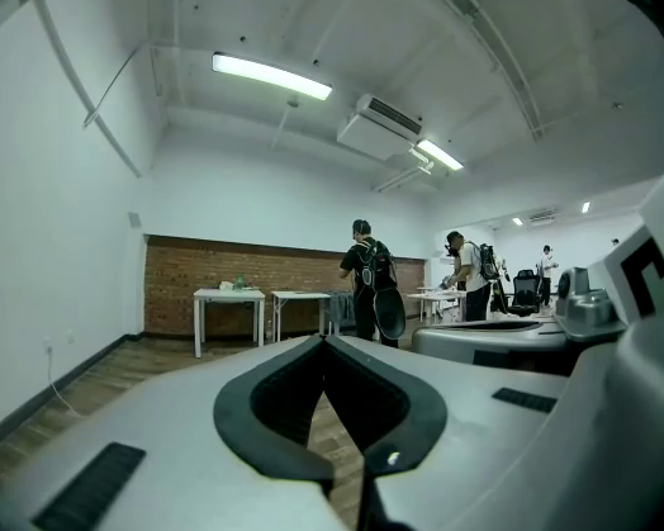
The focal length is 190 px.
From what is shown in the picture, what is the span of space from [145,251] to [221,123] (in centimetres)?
208.5

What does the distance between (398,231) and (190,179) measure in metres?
3.893

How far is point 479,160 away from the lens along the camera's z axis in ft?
10.126

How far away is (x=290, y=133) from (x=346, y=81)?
1.065 meters

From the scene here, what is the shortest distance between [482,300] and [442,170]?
260.1cm

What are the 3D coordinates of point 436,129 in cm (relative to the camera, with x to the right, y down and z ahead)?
(174.2, -214.8, 245.7)

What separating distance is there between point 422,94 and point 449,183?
246.6 cm

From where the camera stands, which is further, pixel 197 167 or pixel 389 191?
pixel 389 191

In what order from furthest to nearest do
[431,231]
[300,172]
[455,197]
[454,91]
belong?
[431,231] > [455,197] > [300,172] > [454,91]

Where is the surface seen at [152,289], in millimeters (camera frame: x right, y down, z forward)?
(-2324, 382, 1931)

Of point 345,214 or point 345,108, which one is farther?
point 345,214

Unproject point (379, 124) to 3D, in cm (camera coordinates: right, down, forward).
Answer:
(59.5, -166.6, 190.8)

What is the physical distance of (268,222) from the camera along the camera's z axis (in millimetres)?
2624

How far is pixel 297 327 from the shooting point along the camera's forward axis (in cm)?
286.6

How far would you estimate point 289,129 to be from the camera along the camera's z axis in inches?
90.81

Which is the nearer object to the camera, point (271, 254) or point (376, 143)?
point (376, 143)

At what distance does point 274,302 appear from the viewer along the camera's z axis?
2.633m

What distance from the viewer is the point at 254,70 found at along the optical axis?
115.3 centimetres

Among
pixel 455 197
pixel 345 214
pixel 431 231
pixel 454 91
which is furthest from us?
pixel 431 231

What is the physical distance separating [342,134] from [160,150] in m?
2.587

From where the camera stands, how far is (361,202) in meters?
3.507

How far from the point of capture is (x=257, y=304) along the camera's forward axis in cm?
260.3

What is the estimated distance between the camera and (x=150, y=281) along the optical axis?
6.292 feet
